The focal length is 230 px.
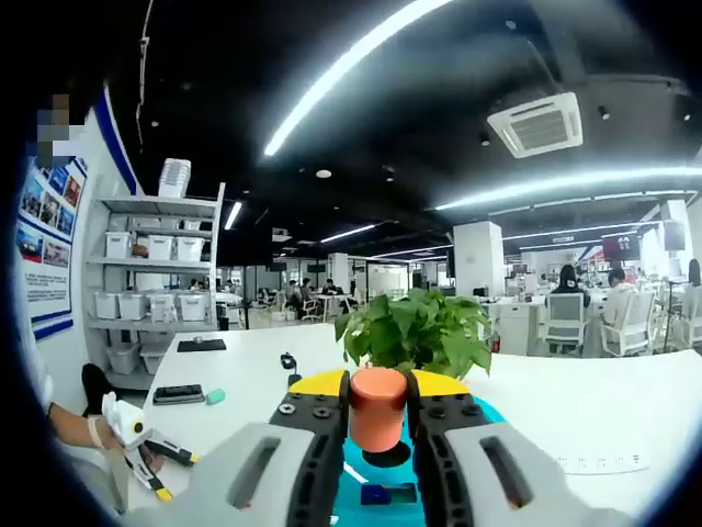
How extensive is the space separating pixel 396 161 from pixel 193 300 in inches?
115.92

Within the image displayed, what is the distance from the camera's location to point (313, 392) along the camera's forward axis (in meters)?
0.079

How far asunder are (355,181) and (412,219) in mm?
1881

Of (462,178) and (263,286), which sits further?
(263,286)

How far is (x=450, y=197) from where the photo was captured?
3861 millimetres

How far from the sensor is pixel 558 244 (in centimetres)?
426.0

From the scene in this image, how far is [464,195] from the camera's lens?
12.262 ft

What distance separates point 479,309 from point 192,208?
7.917ft

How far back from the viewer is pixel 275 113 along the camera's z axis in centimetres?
185.1

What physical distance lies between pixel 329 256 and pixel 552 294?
4814 mm

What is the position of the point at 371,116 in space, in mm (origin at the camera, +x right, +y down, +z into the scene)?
(15, -1570, 2019)

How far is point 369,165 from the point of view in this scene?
2981 mm

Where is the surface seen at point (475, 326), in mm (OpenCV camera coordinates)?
(224, 123, 442)

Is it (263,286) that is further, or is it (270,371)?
(263,286)

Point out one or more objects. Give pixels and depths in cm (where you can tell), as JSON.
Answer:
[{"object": "orange cylinder", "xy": [378, 412], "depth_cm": 9.5}, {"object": "phone", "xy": [177, 392]}, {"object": "plant", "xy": [412, 329], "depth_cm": 43.5}]

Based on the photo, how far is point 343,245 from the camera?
562.8 centimetres

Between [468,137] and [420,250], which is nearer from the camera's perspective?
[468,137]

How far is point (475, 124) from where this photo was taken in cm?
193.3
